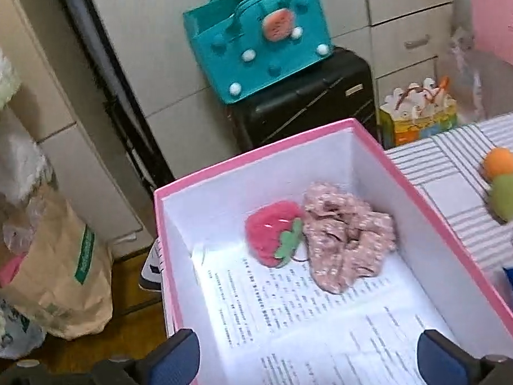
To drag the pink box at pixel <459, 253> toward the centre of the photo, which way should it be pulled, left or right?
left
For the quickest grab of the orange ball, should the gripper parked at the right or left edge of the picture be used?
right
If a loop walks image rows from top to bottom, which of the pink plush strawberry at pixel <272, 231> or the orange ball does it hit last?
the pink plush strawberry
